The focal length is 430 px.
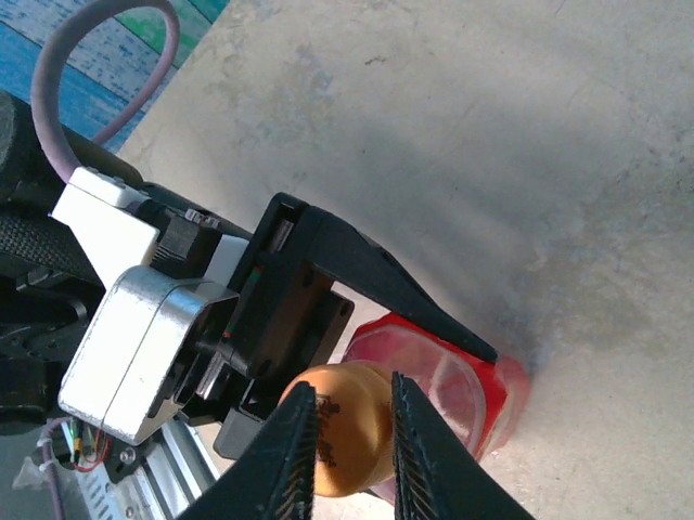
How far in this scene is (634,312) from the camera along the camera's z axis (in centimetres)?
26.2

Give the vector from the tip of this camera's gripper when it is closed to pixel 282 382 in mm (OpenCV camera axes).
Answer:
(-31, 25, 99)

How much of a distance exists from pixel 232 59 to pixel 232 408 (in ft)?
1.517

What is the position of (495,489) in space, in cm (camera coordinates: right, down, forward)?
(1.9, 3.0, 5.4)

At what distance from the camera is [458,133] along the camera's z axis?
0.348 meters

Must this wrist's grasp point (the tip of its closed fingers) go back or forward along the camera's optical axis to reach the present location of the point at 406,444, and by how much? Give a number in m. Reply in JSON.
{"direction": "back", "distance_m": 0.025}

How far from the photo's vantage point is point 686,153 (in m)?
0.271

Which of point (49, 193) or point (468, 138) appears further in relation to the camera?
point (468, 138)

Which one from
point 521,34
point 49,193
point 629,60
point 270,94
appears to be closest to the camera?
point 49,193

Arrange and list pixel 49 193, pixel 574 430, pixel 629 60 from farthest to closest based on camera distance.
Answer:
pixel 629 60 > pixel 574 430 > pixel 49 193

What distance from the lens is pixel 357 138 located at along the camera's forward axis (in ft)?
1.284

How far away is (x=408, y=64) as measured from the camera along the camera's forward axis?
15.23 inches

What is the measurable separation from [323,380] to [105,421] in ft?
0.188

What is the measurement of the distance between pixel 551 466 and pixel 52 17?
2.152ft

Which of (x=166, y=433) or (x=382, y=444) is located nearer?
(x=382, y=444)

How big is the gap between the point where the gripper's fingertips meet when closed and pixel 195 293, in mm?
49

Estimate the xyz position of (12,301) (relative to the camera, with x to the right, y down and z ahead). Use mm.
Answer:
(-157, 21, 198)

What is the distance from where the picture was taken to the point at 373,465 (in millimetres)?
88

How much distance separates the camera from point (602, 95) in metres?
0.304

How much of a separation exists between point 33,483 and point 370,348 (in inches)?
20.48

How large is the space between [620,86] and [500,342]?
20.2 cm

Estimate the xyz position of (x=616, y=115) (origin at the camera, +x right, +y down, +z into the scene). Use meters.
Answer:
(0.190, -0.100, 0.296)

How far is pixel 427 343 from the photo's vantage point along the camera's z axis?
148 millimetres

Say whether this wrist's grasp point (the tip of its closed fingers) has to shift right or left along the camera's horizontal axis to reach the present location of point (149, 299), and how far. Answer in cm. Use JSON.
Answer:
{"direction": "left", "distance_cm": 5.1}

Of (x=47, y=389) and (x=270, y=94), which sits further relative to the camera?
(x=270, y=94)

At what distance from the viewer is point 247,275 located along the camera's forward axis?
17.1cm

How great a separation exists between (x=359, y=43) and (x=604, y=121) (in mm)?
239
